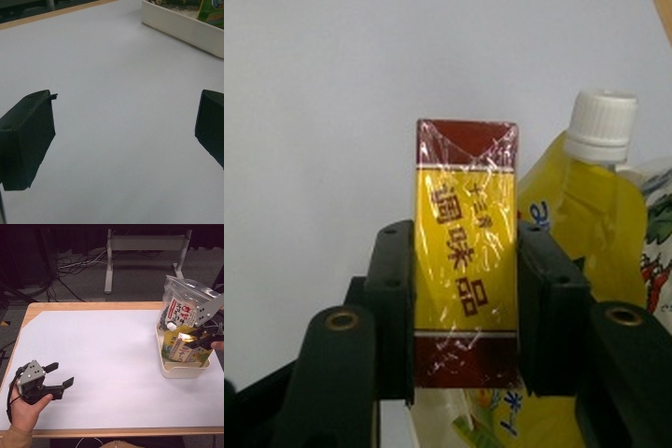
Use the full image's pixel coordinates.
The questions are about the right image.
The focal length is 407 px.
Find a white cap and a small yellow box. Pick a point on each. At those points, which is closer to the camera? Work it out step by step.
White cap: pixel (602, 122), depth ≈ 12.9 cm
Small yellow box: pixel (467, 234), depth ≈ 9.3 cm
Compare the depths: 9.3 < 12.9
Closer: small yellow box
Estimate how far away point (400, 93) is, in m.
0.340
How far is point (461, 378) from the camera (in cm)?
9.0
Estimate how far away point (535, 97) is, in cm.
36.4
